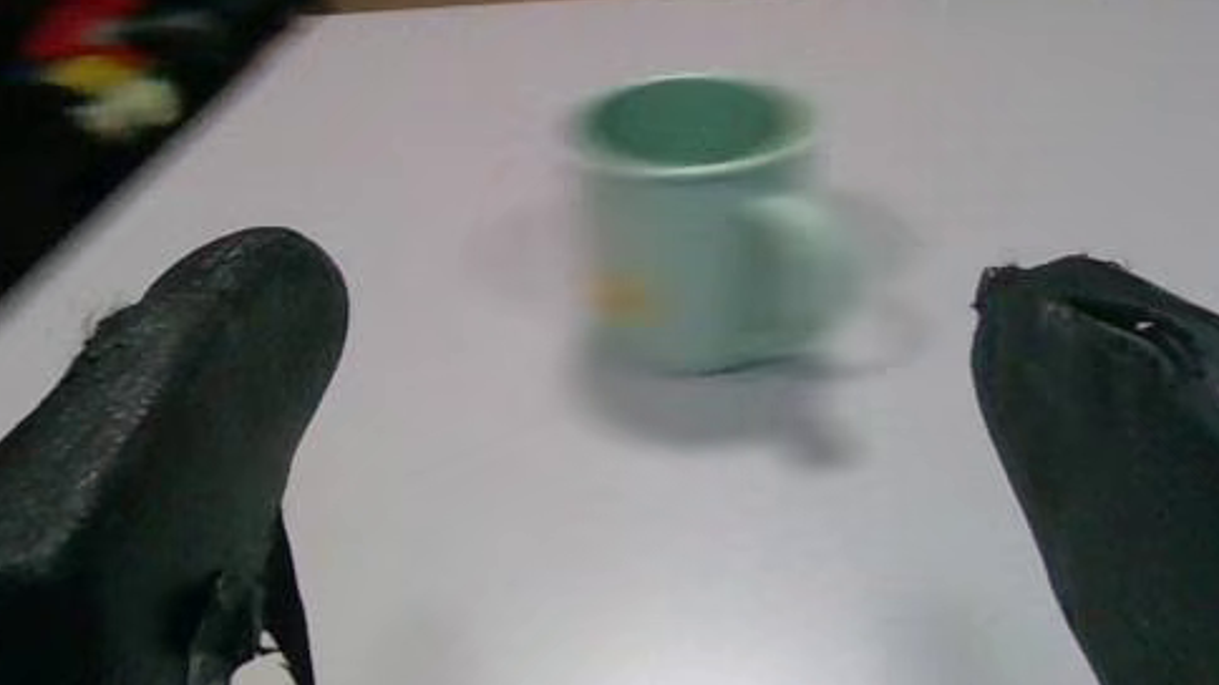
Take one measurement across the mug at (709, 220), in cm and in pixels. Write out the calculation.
Real size ≈ 10.8 cm
Opposite edges: (686, 77), (734, 365)
Apparent size = √((734 − 686)² + (365 − 77)²) = 292 px
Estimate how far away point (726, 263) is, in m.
0.331
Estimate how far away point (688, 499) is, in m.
0.305
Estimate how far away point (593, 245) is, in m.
0.358
